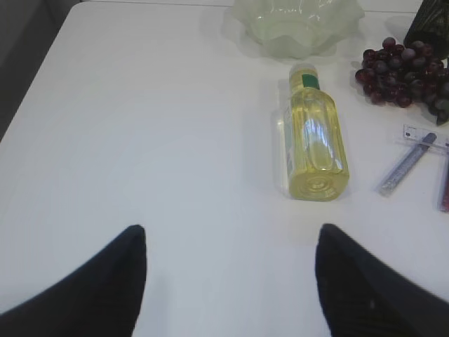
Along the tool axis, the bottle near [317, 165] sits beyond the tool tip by 23.6 centimetres.
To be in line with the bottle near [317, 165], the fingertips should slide 9.4 centimetres right.
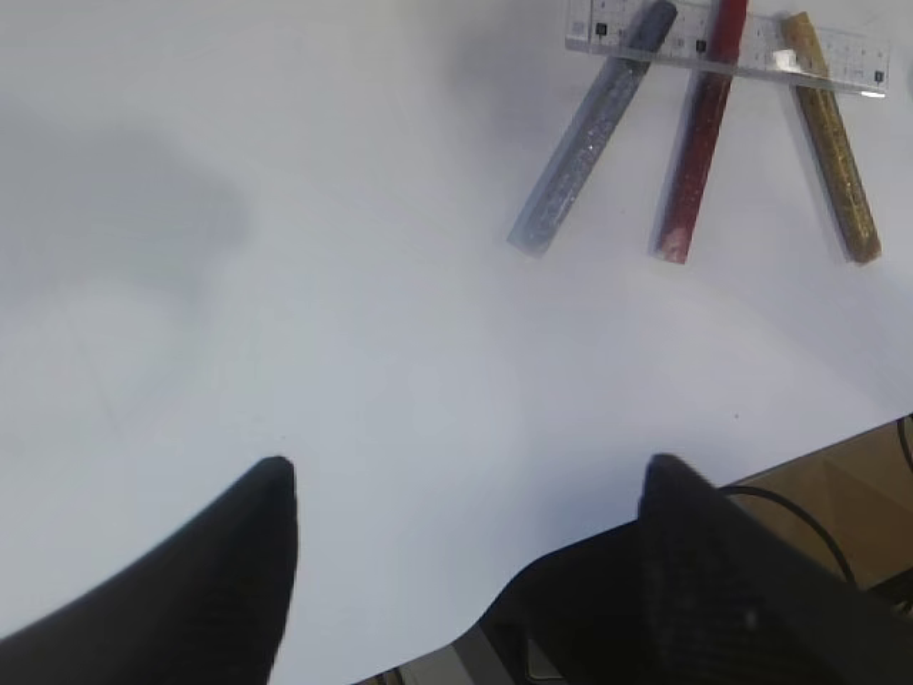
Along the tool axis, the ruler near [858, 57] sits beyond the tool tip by 27.5 centimetres.
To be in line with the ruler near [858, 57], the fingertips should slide 19.5 centimetres right.
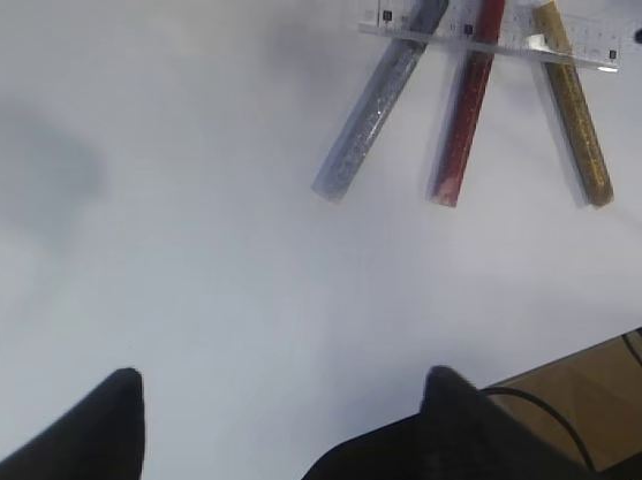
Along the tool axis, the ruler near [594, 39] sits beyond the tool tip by 28.7 centimetres.
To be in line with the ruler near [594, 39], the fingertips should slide 19.8 centimetres right.
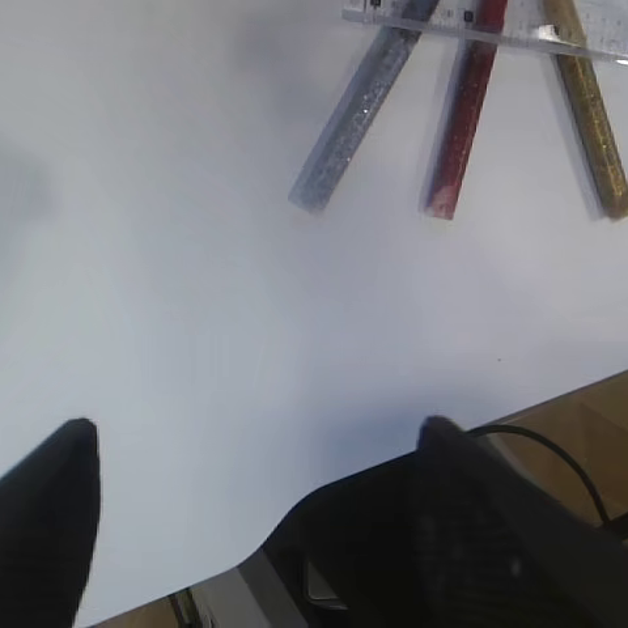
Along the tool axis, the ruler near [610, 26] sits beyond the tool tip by 28.6 centimetres.
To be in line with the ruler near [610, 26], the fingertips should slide 19.6 centimetres right.
